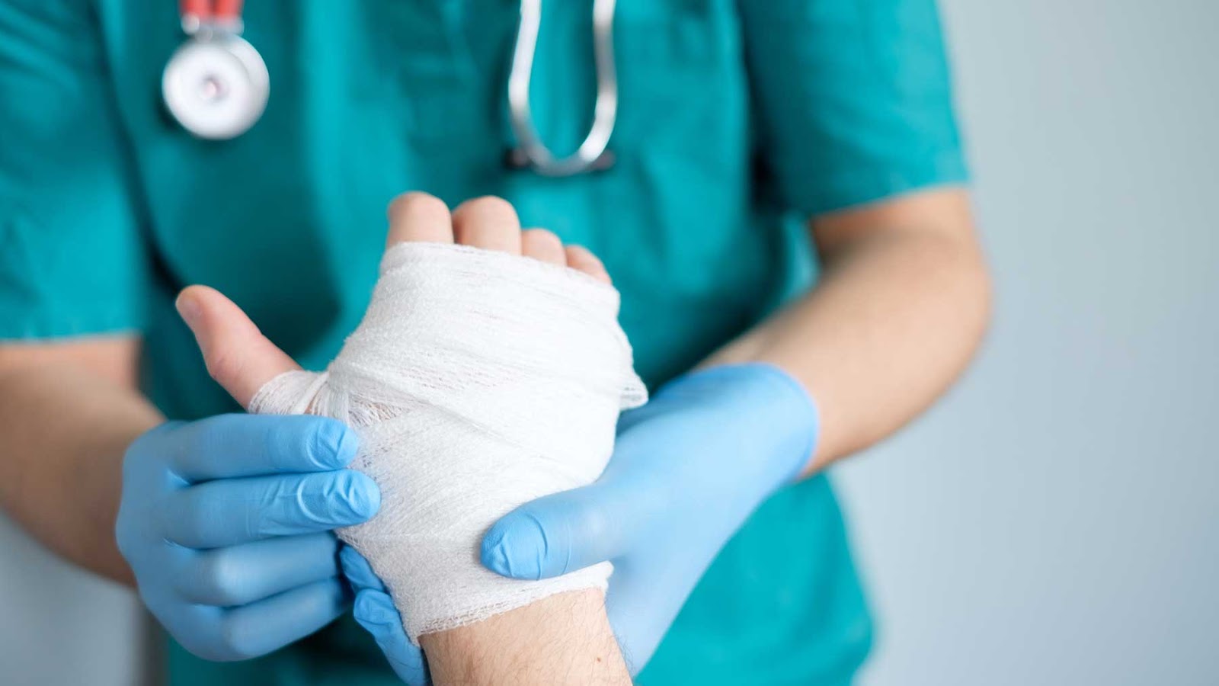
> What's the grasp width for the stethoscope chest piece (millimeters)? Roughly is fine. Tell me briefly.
45 millimetres wide.
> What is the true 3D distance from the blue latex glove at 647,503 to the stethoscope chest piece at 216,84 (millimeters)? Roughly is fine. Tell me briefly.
It's about 251 millimetres.
